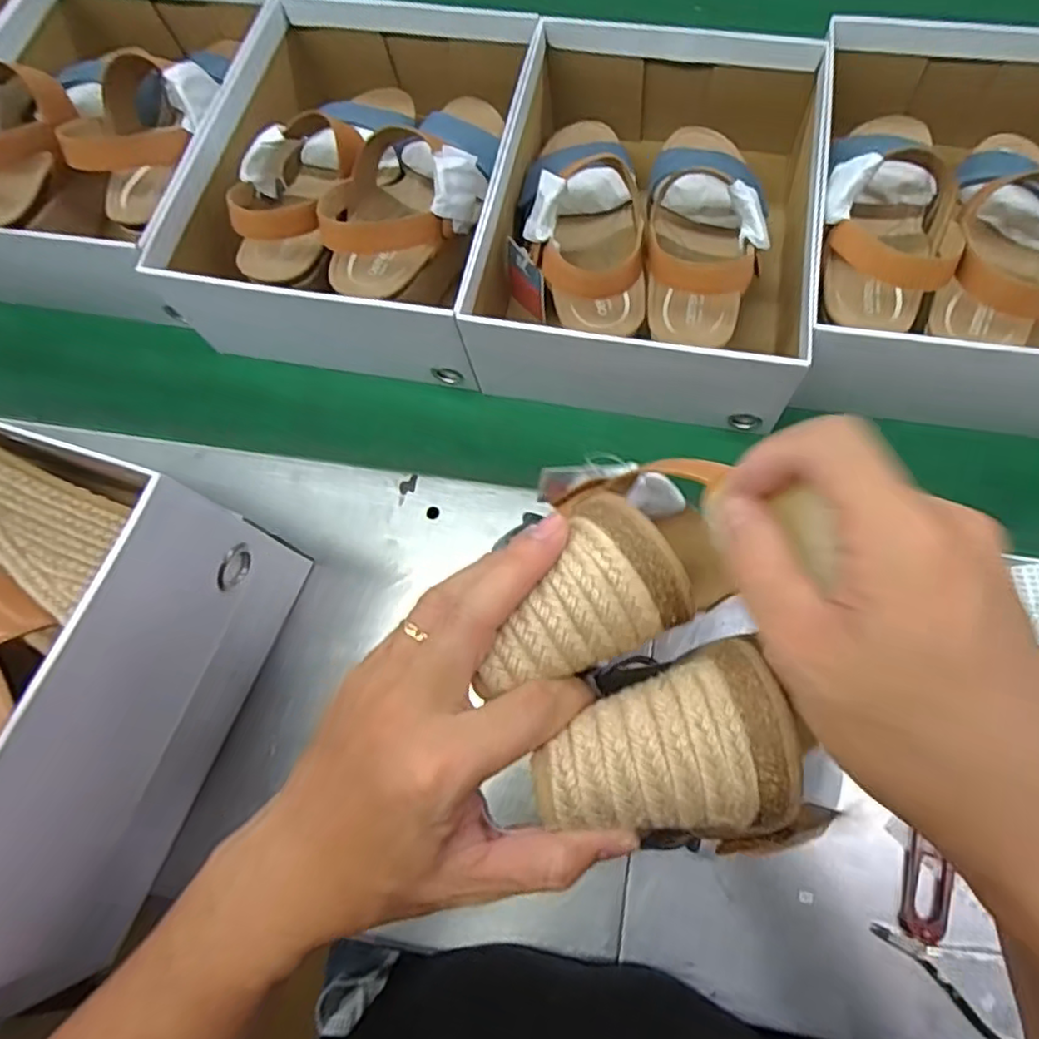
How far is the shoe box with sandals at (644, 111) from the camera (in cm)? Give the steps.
Opposite edges: (642, 25), (642, 418)
Physical size: about 31.3 cm
Apparent size = 418 - 25 = 393 px
Focal length: about 650 px
Distance = focal length * physical size / apparent size = 650 * 31.3 / 393 = 51.8 cm
